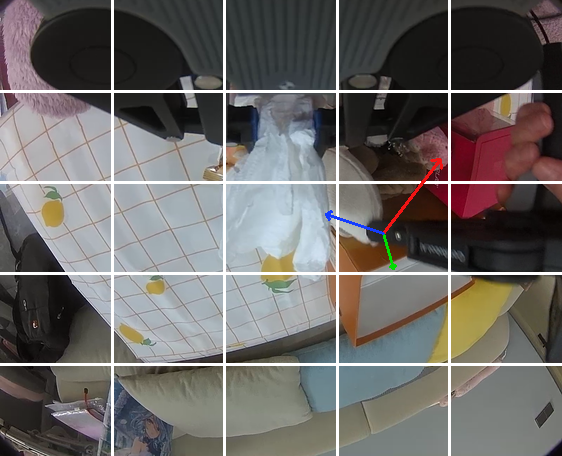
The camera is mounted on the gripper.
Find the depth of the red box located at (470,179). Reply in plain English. The distance from the camera to the red box located at (470,179) is 23.7 cm.
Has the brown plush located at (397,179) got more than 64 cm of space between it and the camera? No.
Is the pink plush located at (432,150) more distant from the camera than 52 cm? No.
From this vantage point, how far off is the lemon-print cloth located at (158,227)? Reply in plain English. The lemon-print cloth located at (158,227) lies at roughly 30.0 cm from the camera.
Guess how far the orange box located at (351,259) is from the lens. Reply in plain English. The orange box located at (351,259) lies at roughly 28.5 cm from the camera.
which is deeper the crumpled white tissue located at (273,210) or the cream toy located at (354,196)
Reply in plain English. Of the crumpled white tissue located at (273,210) and the cream toy located at (354,196), the more remote from the camera is the cream toy.
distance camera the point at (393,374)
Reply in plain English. The distance between the lens and the point at (393,374) is 59.5 cm.
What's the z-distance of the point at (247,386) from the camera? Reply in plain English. The point at (247,386) sits 47.1 cm from the camera.
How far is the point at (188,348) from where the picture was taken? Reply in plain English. The distance between the lens and the point at (188,348) is 45.9 cm.
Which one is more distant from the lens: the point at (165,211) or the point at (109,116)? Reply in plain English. Looking at the point at (165,211) and the point at (109,116), the one further back is the point at (165,211).
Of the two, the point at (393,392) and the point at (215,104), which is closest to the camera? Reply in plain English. Between the point at (393,392) and the point at (215,104), the one that comes first in depth is the point at (215,104).
